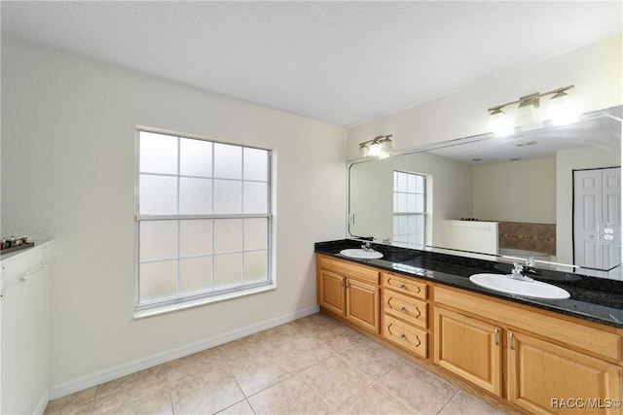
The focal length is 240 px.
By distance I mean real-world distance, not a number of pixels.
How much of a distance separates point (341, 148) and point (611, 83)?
2.28 meters

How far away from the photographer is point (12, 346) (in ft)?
3.97

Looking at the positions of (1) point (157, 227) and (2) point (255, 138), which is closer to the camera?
(1) point (157, 227)

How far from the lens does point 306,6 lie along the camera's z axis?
1.29 m

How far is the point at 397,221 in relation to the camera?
2826mm

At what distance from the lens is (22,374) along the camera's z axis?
4.28ft

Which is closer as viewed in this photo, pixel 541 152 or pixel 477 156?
pixel 541 152

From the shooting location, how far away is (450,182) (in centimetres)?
238

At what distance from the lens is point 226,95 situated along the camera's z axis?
7.68 ft

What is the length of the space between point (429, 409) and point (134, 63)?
3215 millimetres

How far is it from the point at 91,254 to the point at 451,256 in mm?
2986

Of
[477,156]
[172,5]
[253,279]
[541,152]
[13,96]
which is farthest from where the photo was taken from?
[253,279]

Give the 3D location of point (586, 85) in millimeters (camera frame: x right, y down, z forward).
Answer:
(1782, -795, 1570)

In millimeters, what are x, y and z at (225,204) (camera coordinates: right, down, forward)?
(-880, -30, 2475)

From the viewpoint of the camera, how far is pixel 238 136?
243cm

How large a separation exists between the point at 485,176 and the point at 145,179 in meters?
2.95

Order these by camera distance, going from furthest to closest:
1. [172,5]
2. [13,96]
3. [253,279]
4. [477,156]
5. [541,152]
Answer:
[253,279] → [477,156] → [541,152] → [13,96] → [172,5]

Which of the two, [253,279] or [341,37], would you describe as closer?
[341,37]

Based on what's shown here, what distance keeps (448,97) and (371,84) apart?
0.76 m

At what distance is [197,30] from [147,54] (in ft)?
1.71

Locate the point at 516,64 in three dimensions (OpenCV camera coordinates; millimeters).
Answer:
(1502, -1049, 1776)

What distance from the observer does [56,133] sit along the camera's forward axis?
1.67m

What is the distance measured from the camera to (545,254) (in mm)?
1798
